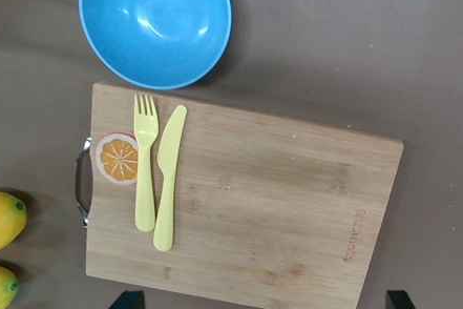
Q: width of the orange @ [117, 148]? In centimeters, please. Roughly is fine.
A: 5cm
